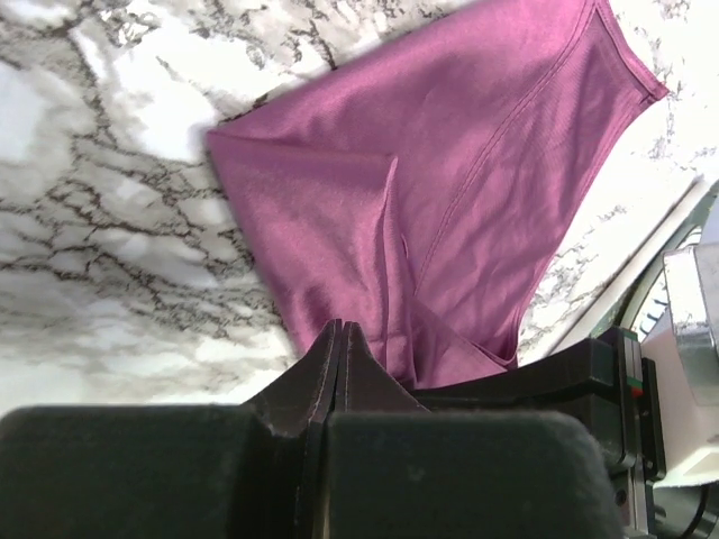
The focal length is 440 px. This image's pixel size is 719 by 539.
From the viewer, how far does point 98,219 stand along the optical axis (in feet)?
0.384

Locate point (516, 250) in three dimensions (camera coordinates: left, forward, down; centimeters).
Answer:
(-10.1, 28.9, -1.6)

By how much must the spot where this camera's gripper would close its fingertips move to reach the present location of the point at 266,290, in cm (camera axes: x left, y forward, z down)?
(3.0, 1.8, -1.3)

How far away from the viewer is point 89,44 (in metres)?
0.099

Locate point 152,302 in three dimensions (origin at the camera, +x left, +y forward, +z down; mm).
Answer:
(66, 138, 9)

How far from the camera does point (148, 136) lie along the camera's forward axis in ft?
0.381

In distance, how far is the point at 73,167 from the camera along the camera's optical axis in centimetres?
10.8

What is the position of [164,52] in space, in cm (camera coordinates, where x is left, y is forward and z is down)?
(5.0, 10.9, -5.6)

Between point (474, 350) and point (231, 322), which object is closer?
point (231, 322)

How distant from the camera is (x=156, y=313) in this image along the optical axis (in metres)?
0.141

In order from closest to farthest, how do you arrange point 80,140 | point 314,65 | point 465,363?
point 80,140, point 314,65, point 465,363

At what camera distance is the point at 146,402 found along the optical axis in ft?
0.522

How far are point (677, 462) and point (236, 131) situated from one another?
0.181 meters

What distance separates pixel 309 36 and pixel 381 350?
0.490 feet

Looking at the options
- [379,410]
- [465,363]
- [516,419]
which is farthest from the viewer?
[465,363]

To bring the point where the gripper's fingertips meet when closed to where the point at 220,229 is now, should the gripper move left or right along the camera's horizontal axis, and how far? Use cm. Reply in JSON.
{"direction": "left", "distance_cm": 4.0}

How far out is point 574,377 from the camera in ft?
0.568

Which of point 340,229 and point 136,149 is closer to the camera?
point 136,149

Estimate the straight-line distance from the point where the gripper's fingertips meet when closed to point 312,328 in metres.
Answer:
0.040

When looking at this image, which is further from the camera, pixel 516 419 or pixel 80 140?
pixel 80 140

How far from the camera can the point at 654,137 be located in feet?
1.219

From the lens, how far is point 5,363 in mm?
118

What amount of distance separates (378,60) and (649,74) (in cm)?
23.8

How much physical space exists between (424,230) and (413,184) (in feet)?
0.092

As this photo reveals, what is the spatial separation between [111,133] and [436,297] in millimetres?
182

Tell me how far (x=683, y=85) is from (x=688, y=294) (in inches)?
12.78

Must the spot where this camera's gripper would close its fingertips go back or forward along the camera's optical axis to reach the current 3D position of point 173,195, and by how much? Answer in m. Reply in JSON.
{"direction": "back", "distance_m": 0.022}
